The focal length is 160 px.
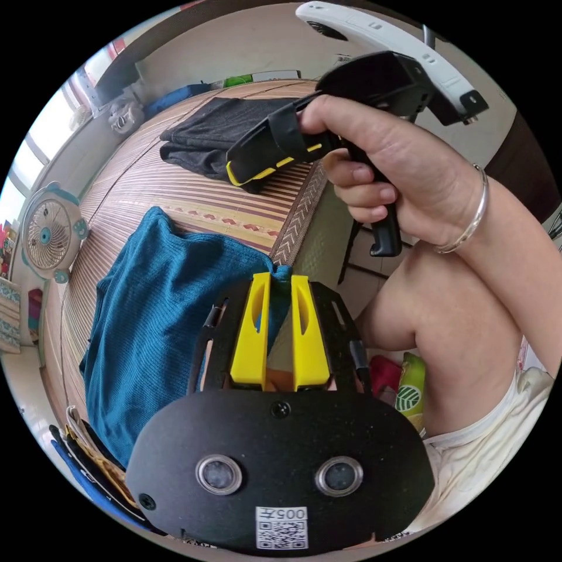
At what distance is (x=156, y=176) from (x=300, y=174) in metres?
0.358

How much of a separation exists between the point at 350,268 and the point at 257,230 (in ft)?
2.062

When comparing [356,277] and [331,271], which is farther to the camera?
[356,277]

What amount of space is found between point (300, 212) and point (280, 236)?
46 millimetres

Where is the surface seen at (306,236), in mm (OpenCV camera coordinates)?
(32, -66, 218)

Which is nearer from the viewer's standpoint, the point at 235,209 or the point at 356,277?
the point at 235,209

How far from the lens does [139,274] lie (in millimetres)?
189

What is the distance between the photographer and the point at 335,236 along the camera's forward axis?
25.4 centimetres

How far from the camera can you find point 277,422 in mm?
43

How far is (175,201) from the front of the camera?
0.825 ft

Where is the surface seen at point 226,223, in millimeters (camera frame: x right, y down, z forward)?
(-84, -92, 228)

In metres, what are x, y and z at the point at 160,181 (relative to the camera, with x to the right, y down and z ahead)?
(-0.284, -0.238, 0.272)

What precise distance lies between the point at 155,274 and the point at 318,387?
0.240m

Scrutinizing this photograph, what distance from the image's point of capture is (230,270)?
0.192 meters

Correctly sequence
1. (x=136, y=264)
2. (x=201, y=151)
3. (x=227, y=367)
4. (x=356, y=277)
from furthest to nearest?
1. (x=356, y=277)
2. (x=201, y=151)
3. (x=136, y=264)
4. (x=227, y=367)

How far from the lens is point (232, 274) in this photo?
7.47 inches

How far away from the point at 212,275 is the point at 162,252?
9.8cm

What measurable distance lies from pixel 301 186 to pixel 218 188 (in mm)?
142

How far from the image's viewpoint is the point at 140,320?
181 mm

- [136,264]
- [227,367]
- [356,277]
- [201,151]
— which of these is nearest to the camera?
[227,367]

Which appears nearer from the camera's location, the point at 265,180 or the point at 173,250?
the point at 173,250

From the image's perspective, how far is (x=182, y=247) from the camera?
7.31 inches

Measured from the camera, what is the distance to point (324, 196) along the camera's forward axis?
9.09 inches
